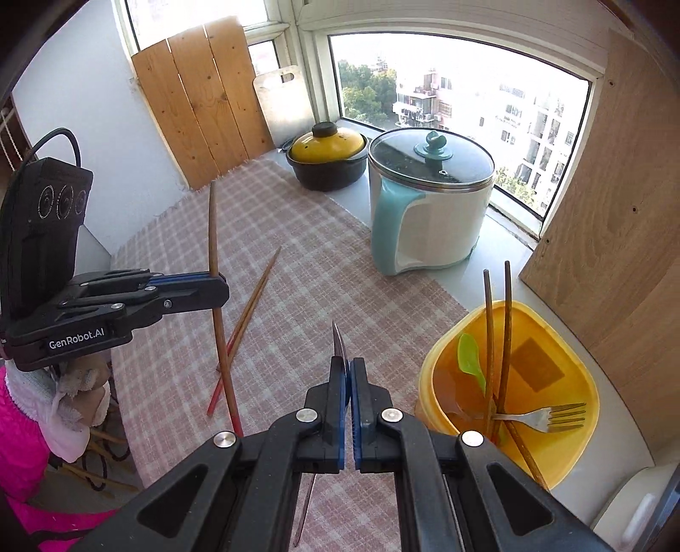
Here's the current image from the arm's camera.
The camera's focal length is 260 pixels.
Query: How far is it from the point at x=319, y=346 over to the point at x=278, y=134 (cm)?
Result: 61.4 cm
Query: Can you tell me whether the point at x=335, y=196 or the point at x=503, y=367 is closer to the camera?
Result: the point at x=503, y=367
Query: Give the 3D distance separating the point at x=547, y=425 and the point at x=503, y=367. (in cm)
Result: 7.3 cm
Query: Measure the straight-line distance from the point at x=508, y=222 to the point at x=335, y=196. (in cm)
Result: 33.4 cm
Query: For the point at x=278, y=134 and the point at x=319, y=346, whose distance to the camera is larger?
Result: the point at x=278, y=134
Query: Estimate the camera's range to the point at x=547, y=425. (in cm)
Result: 15.2 cm
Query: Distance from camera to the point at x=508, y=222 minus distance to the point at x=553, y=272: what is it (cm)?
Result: 12.0 cm
